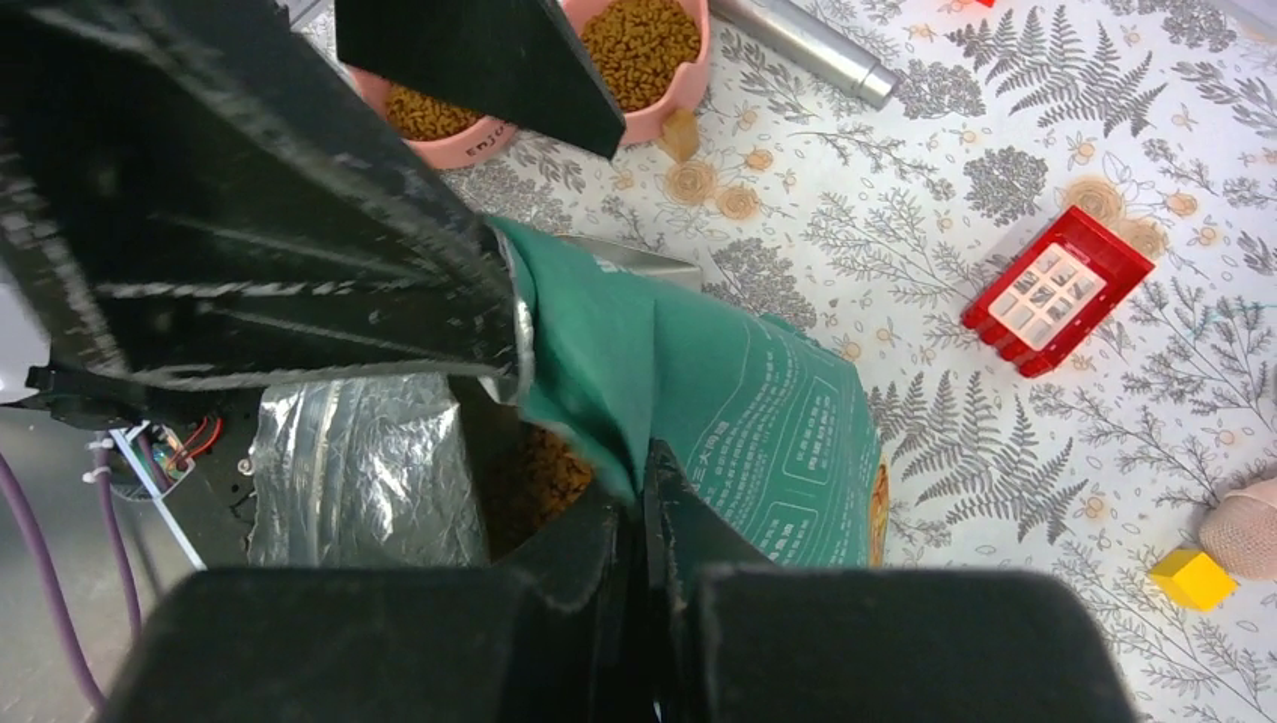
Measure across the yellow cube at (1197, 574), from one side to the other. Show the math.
Real span ≈ 3.1 cm
Edge pixels: (1173, 599), (1211, 560)
Span in pixels = √((1211 − 1173)² + (599 − 560)²) = 54 px
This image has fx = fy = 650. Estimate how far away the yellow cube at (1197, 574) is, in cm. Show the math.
Distance from the camera = focal length × real span / span in pixels = 650 × 3.1 / 54 = 37.3 cm
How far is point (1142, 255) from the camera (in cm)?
44.8
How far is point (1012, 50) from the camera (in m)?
0.494
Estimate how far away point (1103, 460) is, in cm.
42.4
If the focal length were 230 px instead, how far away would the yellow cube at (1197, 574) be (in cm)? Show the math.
Distance from the camera = focal length × real span / span in pixels = 230 × 3.1 / 54 = 13.2 cm
